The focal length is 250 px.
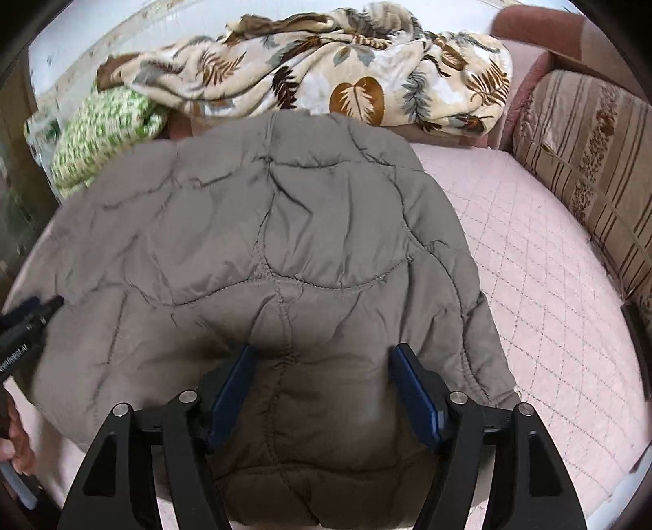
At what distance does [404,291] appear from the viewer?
0.123 m

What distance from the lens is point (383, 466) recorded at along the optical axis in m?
0.082

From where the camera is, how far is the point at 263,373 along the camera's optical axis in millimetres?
106

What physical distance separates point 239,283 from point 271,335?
0.030 meters

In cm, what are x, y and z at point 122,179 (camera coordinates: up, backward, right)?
(9.4, -16.2, -18.5)

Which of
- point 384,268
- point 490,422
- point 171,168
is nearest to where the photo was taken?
point 490,422

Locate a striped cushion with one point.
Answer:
(582, 171)

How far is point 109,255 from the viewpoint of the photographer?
0.391ft

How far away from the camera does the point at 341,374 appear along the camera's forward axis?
10.2cm

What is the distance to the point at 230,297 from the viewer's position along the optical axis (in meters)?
0.114

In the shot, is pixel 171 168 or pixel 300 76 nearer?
pixel 171 168

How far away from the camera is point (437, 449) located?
0.057 m

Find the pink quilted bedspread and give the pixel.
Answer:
(549,285)

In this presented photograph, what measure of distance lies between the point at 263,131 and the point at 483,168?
0.418m

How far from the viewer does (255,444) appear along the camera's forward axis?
8.6 centimetres

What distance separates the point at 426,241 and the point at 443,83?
1.650 ft

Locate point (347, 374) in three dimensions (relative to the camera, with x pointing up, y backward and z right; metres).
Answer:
(-0.040, -0.101, 0.011)

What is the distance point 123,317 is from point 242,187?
0.103 m
